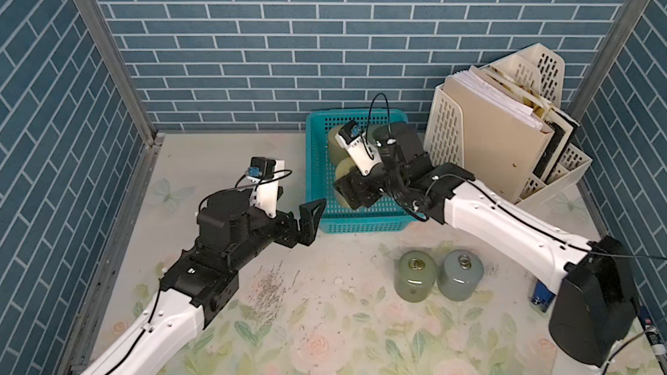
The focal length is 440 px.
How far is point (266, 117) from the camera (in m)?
1.233
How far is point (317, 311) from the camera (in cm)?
91.0
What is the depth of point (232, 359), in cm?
84.8
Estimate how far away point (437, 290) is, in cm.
93.9
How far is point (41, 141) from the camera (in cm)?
82.2
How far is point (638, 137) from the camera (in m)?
0.972
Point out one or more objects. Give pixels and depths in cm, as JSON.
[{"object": "green canister", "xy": [415, 272], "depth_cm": 87.3}, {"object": "blue-grey canister", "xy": [461, 269], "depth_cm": 87.5}, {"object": "stack of papers and booklets", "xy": [501, 92], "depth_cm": 88.6}]
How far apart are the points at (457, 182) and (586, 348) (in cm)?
24.7
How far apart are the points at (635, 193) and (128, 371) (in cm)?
104.2
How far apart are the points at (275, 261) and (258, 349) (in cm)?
18.9
